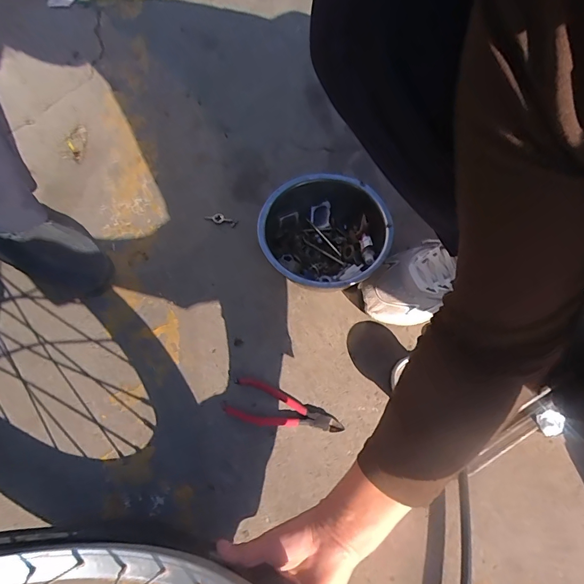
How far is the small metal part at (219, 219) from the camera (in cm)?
66.2
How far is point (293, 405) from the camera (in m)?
0.510
